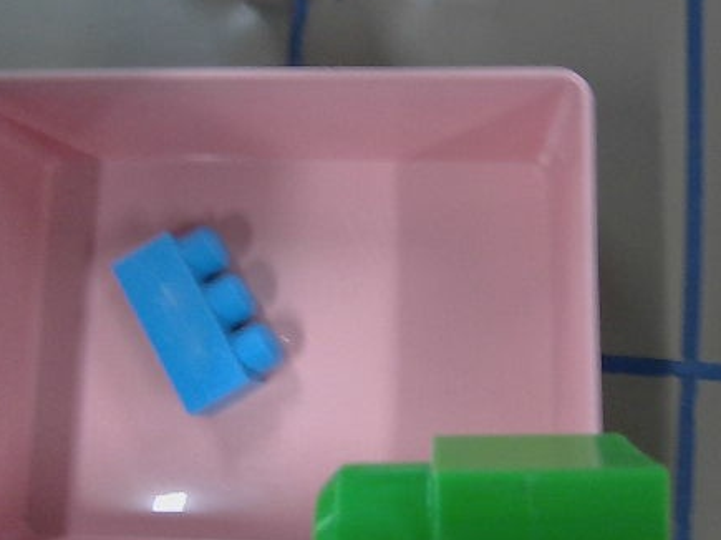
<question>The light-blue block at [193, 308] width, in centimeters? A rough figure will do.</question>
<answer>Around 6 centimeters across.</answer>
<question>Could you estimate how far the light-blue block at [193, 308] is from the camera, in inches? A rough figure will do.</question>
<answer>17 inches, roughly.</answer>
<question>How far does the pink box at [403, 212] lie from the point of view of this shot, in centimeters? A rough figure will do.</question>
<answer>Approximately 45 centimeters.</answer>
